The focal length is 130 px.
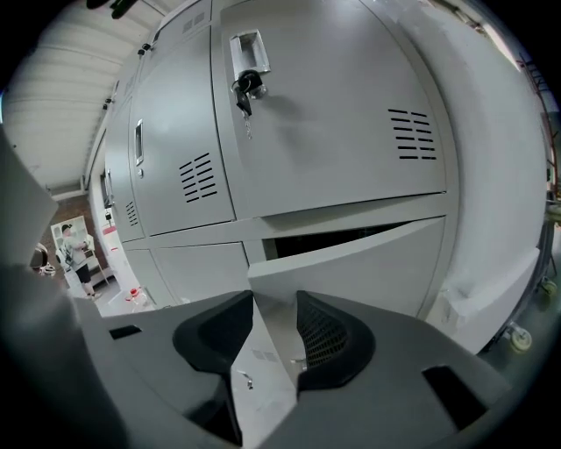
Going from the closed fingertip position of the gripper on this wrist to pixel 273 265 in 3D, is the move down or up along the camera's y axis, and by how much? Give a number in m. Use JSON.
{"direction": "up", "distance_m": 0.019}

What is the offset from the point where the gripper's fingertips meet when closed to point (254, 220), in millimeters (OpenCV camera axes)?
(-24, -59, 64)

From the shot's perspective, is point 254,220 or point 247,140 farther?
point 254,220

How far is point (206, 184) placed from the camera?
0.17 m

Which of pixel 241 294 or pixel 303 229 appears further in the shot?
pixel 303 229

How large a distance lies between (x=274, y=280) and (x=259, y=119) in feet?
0.52

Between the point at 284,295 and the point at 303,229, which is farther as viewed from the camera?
the point at 303,229

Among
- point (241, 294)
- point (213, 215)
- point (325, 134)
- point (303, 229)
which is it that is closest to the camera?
point (241, 294)

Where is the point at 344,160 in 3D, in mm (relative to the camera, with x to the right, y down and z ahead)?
(66, -66, 118)

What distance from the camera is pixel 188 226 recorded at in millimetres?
202

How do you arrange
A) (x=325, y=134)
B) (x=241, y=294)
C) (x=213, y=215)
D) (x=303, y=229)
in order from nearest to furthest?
(x=241, y=294), (x=325, y=134), (x=303, y=229), (x=213, y=215)

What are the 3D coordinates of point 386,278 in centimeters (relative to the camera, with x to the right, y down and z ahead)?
(10.9, 5.4, 10.7)

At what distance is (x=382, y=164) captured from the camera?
0.366ft

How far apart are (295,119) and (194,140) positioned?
0.496 ft

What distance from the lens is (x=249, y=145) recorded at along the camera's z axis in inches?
5.08

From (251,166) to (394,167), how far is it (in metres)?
0.16

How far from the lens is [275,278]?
10.3 centimetres

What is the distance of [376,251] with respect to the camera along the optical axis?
10.4 centimetres

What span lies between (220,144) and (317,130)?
0.12 meters

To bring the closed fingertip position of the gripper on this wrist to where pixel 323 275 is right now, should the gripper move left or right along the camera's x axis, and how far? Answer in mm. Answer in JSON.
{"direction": "right", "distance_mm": 44}

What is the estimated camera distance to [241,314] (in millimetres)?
79

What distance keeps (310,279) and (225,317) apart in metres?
0.07

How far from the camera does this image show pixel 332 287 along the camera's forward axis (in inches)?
4.09

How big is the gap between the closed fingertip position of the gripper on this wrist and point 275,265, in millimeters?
20

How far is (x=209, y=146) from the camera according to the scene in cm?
15.7

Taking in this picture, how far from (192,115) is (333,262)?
0.890 feet

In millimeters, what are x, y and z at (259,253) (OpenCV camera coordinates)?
(-28, 40, 183)
